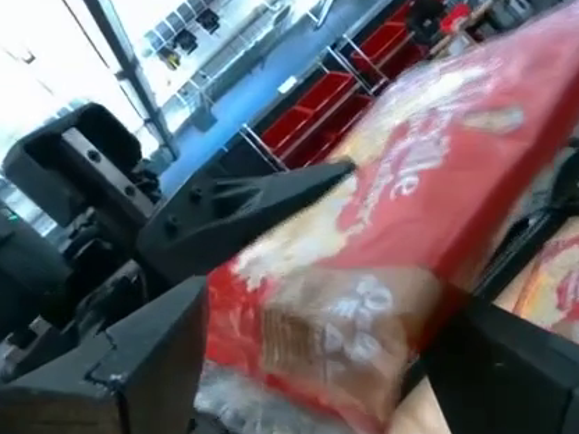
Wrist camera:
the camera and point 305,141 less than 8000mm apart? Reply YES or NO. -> YES
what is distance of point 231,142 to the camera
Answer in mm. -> about 3778mm
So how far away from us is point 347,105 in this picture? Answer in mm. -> about 3528mm
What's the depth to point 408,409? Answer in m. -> about 0.470m
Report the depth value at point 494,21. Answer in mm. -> about 3403mm
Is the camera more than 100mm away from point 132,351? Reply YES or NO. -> NO
